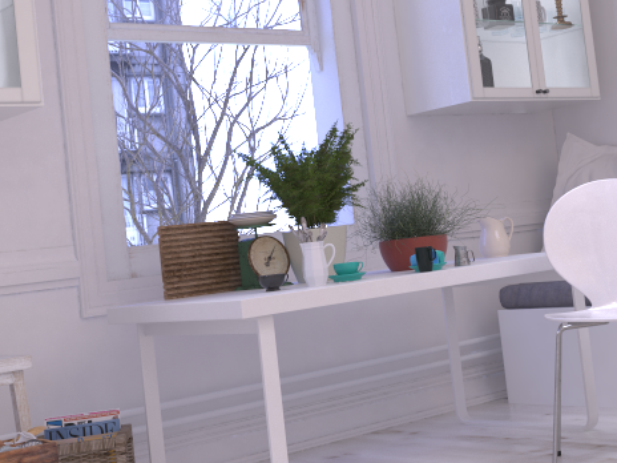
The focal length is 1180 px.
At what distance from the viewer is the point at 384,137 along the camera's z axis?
15.9 ft

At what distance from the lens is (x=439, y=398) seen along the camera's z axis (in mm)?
4891

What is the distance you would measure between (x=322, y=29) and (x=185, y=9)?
624mm

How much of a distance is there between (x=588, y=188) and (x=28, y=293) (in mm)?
1820

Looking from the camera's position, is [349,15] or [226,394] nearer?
[226,394]

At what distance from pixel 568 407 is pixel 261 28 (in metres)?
1.92

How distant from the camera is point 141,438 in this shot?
161 inches

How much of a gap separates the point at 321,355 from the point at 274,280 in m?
1.14

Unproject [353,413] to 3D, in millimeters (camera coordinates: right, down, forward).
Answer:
(176, 701, 4624)

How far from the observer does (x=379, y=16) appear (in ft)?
15.9

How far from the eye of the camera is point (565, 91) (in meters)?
4.96

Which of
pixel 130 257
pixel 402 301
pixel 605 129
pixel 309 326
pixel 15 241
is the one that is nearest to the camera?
pixel 15 241

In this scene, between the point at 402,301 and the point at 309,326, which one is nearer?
the point at 309,326

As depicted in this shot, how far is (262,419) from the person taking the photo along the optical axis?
4.37 meters

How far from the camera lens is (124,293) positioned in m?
4.07

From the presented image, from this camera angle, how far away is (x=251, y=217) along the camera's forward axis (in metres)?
3.86

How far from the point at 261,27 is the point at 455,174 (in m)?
1.08

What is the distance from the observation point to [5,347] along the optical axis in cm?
382

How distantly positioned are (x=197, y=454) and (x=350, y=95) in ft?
5.11

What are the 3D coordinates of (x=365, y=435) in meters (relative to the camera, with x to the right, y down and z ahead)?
(0.22, 0.77, 4.54)

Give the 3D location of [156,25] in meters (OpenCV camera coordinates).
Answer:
(-0.56, -0.76, 4.39)

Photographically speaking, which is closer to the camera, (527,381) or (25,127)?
(25,127)

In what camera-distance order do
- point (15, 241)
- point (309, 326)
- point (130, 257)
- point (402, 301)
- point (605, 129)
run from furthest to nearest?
point (605, 129) → point (402, 301) → point (309, 326) → point (130, 257) → point (15, 241)
